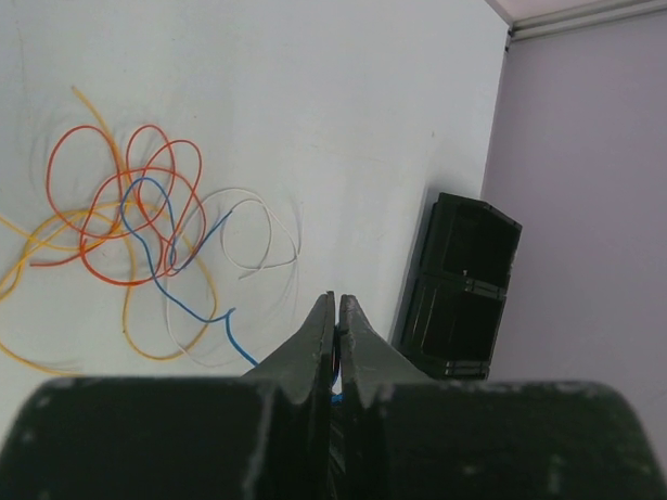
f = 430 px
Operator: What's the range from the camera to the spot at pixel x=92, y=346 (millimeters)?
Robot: Around 347 mm.
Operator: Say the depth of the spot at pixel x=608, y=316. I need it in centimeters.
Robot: 66.2 cm or so.
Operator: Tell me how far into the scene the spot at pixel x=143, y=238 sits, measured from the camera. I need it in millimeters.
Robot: The depth is 363 mm.
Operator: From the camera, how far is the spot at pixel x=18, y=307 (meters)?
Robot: Around 0.309 m.
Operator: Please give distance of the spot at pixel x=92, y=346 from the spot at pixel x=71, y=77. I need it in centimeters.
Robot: It comes to 20.8 cm.
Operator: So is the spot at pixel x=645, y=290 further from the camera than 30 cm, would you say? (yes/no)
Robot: yes
